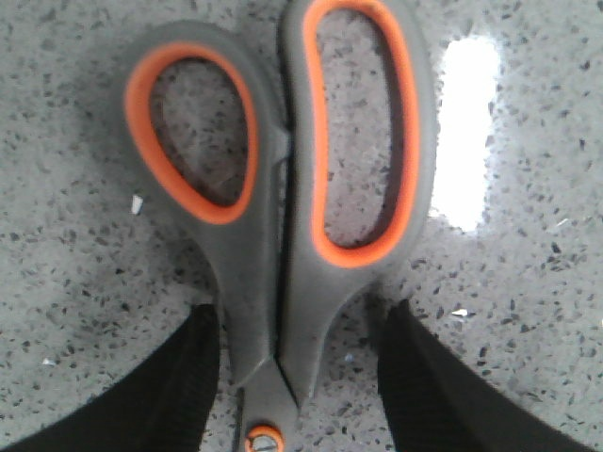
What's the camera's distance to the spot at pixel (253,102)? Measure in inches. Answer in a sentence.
The spot at pixel (253,102) lies at roughly 4.4 inches from the camera.
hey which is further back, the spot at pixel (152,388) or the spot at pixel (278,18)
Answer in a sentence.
Ranking the spot at pixel (152,388) and the spot at pixel (278,18) by depth, the farther comes out as the spot at pixel (278,18).
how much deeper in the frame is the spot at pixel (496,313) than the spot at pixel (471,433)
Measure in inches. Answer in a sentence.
The extra depth of the spot at pixel (496,313) over the spot at pixel (471,433) is 2.4 inches.
